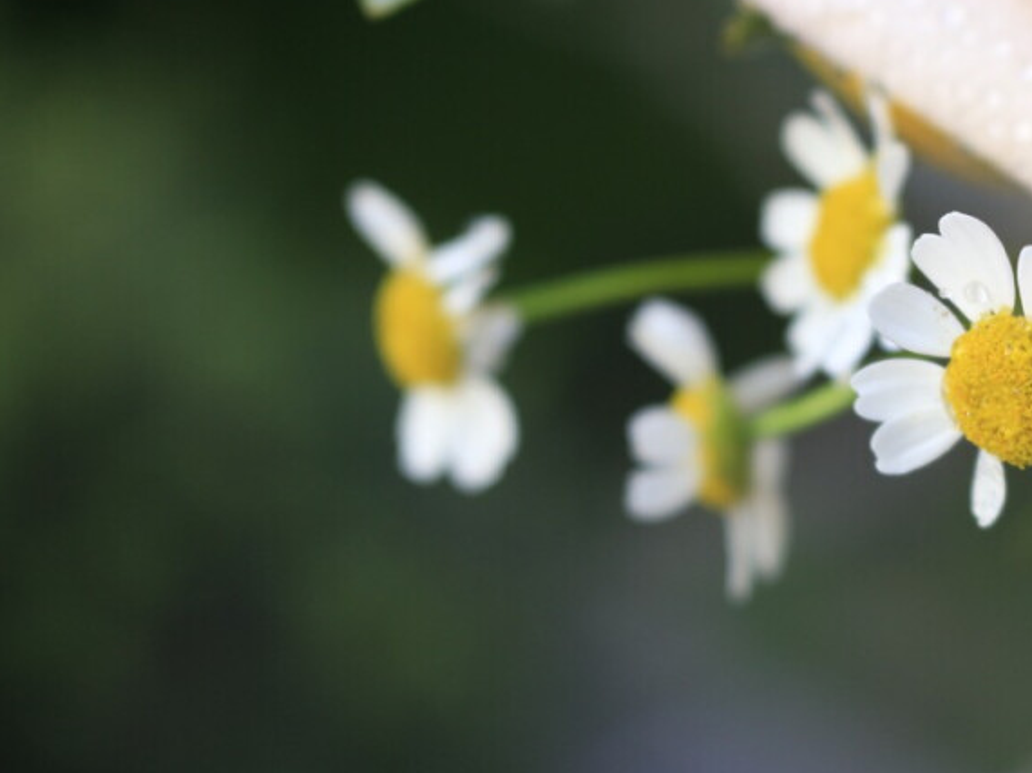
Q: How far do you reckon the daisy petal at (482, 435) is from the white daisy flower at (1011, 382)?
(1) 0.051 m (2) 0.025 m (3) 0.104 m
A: (1) 0.051 m
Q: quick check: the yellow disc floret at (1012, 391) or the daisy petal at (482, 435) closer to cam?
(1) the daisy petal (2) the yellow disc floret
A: (2) the yellow disc floret
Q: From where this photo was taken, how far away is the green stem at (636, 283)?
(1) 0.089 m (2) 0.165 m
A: (2) 0.165 m
